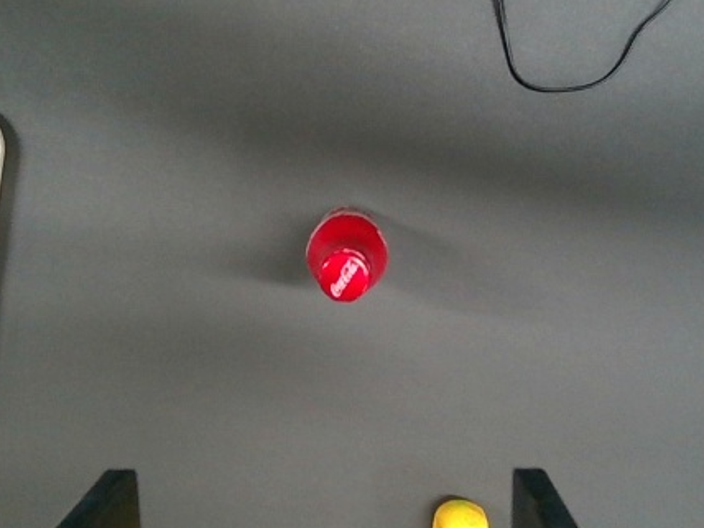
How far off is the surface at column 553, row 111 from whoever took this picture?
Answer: 49.2 centimetres.
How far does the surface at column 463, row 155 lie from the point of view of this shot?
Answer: 49.8 centimetres.
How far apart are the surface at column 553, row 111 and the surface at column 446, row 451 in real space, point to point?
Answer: 29.2 centimetres.
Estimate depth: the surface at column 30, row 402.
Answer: 53.0 centimetres.
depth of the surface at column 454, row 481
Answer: 53.9 centimetres.
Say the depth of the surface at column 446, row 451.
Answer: 53.4 centimetres.
